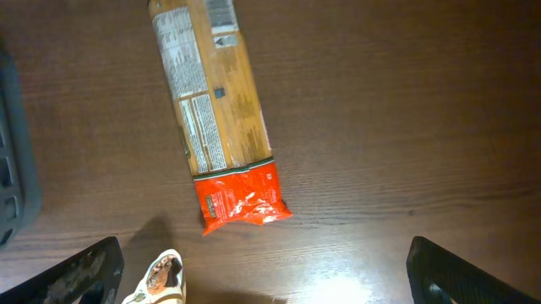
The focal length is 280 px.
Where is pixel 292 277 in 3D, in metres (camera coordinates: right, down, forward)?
(0.029, 0.148, 0.320)

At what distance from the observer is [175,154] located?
301 mm

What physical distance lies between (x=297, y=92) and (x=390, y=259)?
0.227 meters

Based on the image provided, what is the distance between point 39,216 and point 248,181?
0.768ft

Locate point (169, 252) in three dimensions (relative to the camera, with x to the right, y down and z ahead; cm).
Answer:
(-9.8, 10.1, 27.3)

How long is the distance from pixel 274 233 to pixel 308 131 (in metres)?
0.123

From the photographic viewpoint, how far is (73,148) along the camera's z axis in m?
0.292

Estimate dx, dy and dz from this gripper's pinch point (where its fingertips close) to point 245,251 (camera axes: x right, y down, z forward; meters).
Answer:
(-0.026, 0.080, 0.219)

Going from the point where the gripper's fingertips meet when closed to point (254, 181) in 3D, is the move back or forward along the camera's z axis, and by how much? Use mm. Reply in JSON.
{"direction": "forward", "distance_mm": 181}

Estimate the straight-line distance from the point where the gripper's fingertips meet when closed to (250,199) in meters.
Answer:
0.183

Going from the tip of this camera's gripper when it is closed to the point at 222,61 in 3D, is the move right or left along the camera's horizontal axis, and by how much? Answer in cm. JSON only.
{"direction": "left", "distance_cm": 4.4}

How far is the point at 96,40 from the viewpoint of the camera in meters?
0.286

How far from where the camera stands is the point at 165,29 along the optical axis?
264 millimetres

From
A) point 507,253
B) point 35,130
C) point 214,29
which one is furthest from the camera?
point 507,253

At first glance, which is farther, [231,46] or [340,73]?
[340,73]

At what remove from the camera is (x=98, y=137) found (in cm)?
29.3

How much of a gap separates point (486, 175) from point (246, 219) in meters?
0.292

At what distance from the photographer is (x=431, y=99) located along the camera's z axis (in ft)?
1.037

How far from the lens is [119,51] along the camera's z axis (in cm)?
28.9

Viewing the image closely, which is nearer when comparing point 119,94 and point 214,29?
point 214,29

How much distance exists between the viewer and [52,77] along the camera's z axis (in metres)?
0.286

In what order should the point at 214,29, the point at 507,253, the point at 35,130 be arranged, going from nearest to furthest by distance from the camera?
the point at 214,29
the point at 35,130
the point at 507,253

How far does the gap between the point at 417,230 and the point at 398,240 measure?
0.083 ft

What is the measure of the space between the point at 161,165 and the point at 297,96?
169mm

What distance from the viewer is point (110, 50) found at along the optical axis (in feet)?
0.944

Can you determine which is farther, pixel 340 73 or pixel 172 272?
pixel 340 73

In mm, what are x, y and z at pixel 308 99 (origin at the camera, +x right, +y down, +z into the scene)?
(46, -58, 306)
